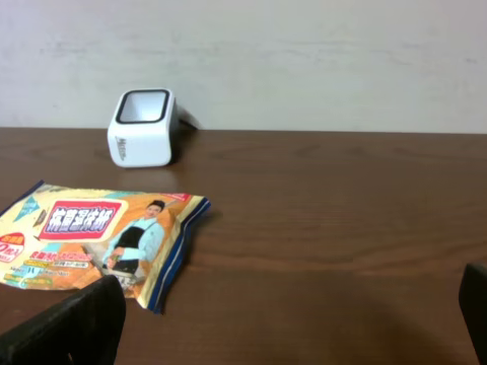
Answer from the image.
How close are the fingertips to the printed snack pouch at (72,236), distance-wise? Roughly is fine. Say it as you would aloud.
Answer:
twenty-nine centimetres
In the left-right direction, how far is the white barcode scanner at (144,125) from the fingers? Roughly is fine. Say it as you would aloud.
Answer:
twenty centimetres to the left
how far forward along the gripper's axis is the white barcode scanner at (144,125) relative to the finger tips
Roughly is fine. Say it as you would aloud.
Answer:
thirty-nine centimetres
